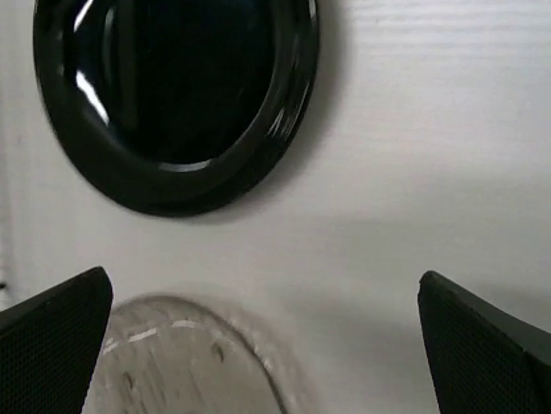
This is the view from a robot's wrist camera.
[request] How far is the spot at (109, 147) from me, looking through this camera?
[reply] Approximately 9.8 inches.
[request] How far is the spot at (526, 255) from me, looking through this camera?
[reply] Approximately 7.3 inches.
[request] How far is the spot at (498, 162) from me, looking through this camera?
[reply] Approximately 7.3 inches.
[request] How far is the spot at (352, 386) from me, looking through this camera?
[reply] Approximately 8.8 inches.
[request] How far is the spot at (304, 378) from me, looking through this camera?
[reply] Approximately 9.2 inches.
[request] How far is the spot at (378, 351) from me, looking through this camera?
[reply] Approximately 8.5 inches.
